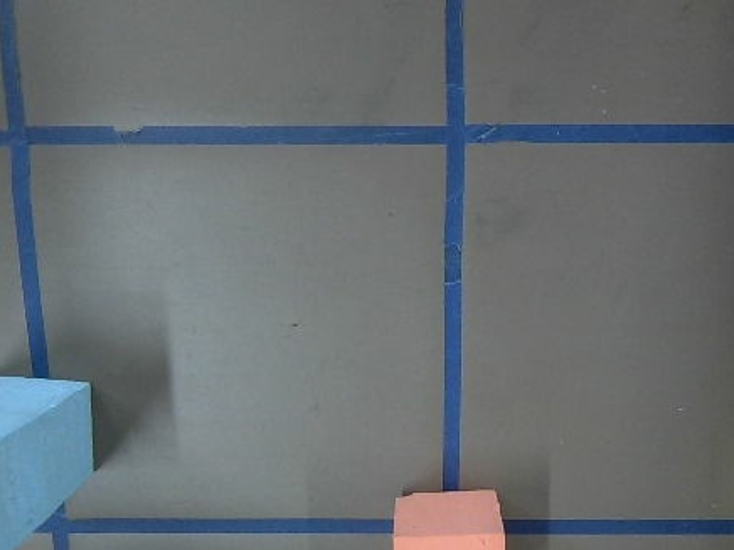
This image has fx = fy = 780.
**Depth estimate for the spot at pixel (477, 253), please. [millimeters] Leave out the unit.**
448

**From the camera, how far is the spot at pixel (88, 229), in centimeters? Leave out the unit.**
46.6

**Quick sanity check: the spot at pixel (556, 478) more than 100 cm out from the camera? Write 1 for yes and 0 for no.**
0

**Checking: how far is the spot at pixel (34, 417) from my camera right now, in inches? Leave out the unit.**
16.5

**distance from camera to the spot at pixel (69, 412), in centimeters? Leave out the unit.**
45.3

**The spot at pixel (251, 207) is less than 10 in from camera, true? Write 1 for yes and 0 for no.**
0

